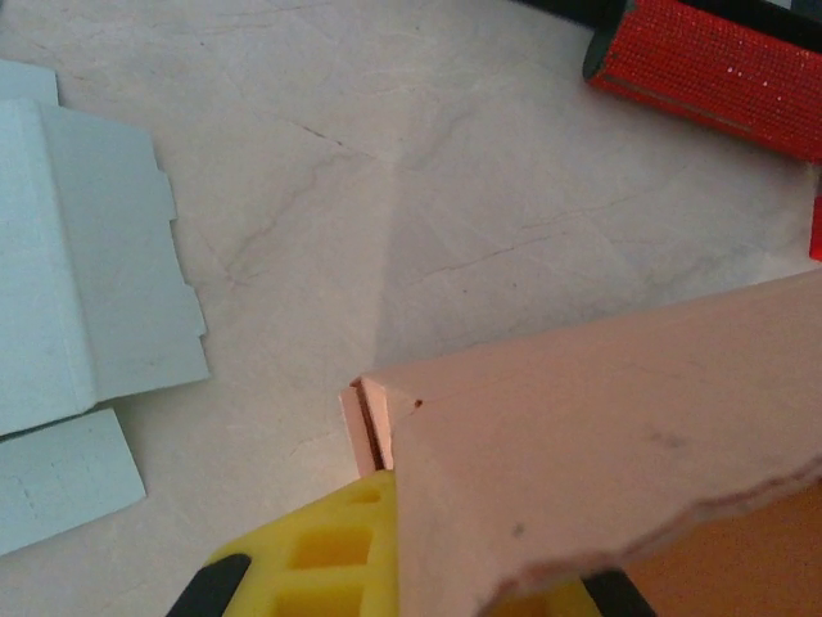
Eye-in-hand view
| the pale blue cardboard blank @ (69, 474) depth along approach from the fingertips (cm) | 5 |
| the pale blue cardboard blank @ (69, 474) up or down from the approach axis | down |
